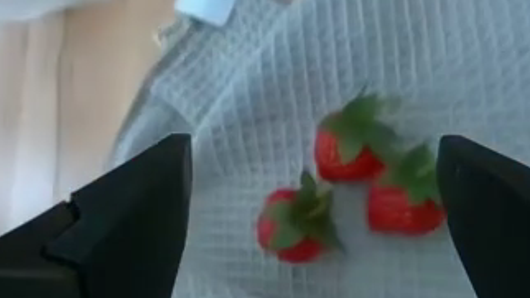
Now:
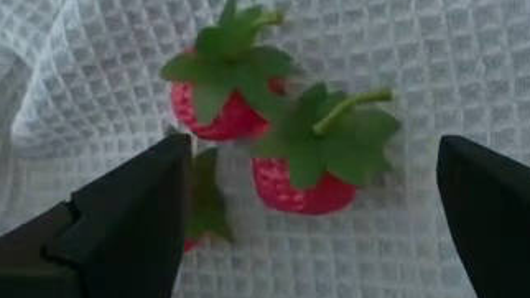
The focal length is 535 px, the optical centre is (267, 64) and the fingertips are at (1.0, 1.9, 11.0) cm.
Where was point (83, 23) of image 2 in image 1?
[248, 91]
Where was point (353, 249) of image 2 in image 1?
[432, 268]
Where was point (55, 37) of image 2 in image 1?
[225, 97]
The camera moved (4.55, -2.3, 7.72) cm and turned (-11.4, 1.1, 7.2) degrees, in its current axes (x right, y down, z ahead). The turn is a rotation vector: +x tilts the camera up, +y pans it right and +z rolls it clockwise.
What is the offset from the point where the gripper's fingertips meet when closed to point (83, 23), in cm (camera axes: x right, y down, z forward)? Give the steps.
Match in image 1: (248, 91)
Lens distortion: small
Without the rotation = (248, 91) rotated by (11.4, -1.1, -7.2) degrees = (234, -13)
Shift in x = 234 - 83 = 151 px
Pixels from centre = 234 - 267 = -33 px
Depth = (focal length * move right - pixels from centre * move ahead) / shift = (535 * 4.55 - (-33) * 7.72) / 151 = (2434.25 - (-254.76)) / 151 = 2689.01 / 151 = 17.8 cm
Right of the camera = (x - centre x) * depth / focal length = (83 - 267) * 17.8 / 535 = -6.1 cm
Down from the camera = (y - centre y) * depth / focal length = (23 - 64) * 17.8 / 535 = -1.4 cm
Offset = (right, down, depth) - fingertips = (-6.1, -1.4, 17.8) - (1.0, 1.9, 11.0) = (-7.1, -3.3, 6.8) cm
Between the fingers? no
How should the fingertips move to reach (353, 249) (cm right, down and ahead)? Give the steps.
Match in image 1: (432, 268)
Lens distortion: small
Without the rotation = (432, 268) rotated by (11.4, -1.1, -7.2) degrees = (429, 133)
Shift in y = 133 - 249 = -116 px
Pixels from centre = 133 - 64 = 69 px
Depth = (focal length * move down - pixels from centre * move ahead) / shift = (535 * (-2.3) - 69 * 7.72) / (-116) = (-1230.5 - 532.68) / (-116) = -1763.18 / (-116) = 15.2 cm
Right of the camera = (x - centre x) * depth / focal length = (353 - 267) * 15.2 / 535 = 2.4 cm
Down from the camera = (y - centre y) * depth / focal length = (249 - 64) * 15.2 / 535 = 5.3 cm
Offset = (right, down, depth) - fingertips = (2.4, 5.3, 15.2) - (1.0, 1.9, 11.0) = (1.4, 3.4, 4.2) cm
Between the fingers? no
